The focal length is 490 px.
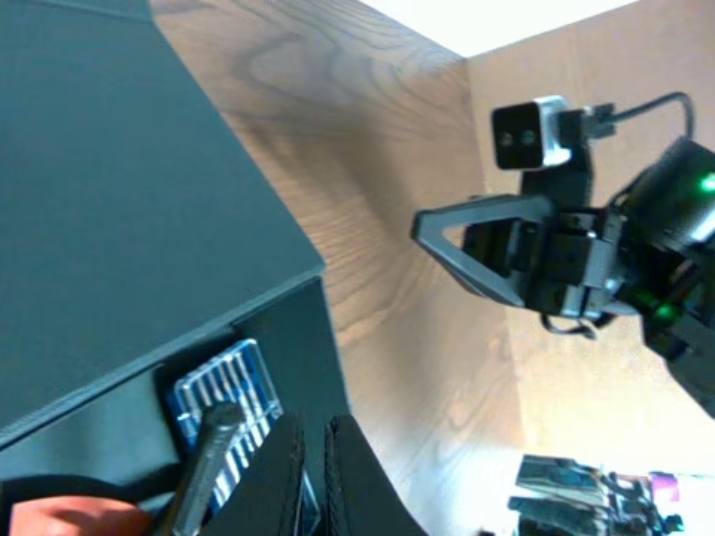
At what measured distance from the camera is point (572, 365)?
3.228 ft

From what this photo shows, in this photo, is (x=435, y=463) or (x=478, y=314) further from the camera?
(x=478, y=314)

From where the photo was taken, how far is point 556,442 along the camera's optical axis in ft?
3.405

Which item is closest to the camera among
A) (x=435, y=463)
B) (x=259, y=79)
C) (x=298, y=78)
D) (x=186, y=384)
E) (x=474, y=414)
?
(x=186, y=384)

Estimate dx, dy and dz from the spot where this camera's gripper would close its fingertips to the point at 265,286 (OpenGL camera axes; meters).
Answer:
(-0.037, 0.025, -0.139)

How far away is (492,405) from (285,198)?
63.1 centimetres

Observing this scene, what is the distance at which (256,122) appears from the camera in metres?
0.364

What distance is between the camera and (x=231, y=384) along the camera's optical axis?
11.51 inches

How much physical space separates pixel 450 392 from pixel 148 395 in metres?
0.499

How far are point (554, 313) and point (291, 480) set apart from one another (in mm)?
244

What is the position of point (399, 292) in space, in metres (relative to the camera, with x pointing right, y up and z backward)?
(0.047, -0.028, -0.565)

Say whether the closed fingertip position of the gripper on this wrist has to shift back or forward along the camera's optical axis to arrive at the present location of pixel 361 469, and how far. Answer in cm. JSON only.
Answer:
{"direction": "back", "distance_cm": 2.5}

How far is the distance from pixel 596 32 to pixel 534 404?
2.324 ft

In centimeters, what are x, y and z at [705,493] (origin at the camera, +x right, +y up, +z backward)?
(170.3, -111.1, -249.8)

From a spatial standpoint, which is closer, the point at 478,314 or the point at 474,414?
the point at 474,414

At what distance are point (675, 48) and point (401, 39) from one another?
0.458m

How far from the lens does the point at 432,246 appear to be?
27.5 centimetres

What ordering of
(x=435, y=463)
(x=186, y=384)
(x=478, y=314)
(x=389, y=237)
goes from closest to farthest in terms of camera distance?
(x=186, y=384), (x=389, y=237), (x=435, y=463), (x=478, y=314)

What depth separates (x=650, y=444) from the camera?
37.62 inches

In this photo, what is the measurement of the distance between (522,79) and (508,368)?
0.549m

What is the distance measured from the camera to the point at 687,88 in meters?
0.793

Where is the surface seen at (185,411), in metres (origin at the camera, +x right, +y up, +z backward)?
(-0.096, -0.080, -0.262)

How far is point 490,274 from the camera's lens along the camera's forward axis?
11.28 inches

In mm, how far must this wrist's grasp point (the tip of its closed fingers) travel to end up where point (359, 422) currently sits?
378

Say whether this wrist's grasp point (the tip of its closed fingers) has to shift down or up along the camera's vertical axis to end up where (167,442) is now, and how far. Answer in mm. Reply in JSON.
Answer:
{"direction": "down", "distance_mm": 63}

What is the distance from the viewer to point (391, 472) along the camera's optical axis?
0.501m
